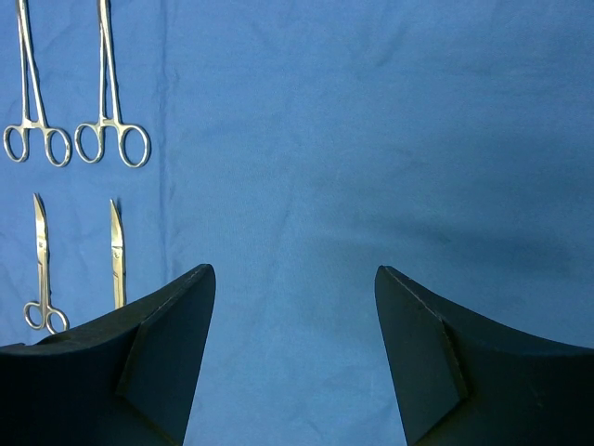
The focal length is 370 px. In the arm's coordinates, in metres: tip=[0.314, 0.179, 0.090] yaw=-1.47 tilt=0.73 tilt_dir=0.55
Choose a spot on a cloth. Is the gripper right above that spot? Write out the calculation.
Cloth: at (337, 139)
Going straight down, the gripper lands at: (339, 223)
Gap right in the image ≈ -0.003 m
Gap up in the image ≈ 0.051 m
Image right, in the arm's axes = (cos(yaw), sin(yaw)) = (cos(-1.47), sin(-1.47)) = (0.101, -0.995)
Image up, in the arm's axes = (-sin(yaw), cos(yaw)) = (0.995, 0.101)
Move = gap right · image right + gap up · image up = -0.003 · (0.101, -0.995) + 0.051 · (0.995, 0.101) = (0.050, 0.008) m
Goal = tip + move = (0.314, 0.179) + (0.050, 0.008) = (0.364, 0.187) m
Distance to move = √(0.050² + 0.008²) = 0.051 m
Lined up (within 0.02 m)? 0.051 ≥ 0.02, so no
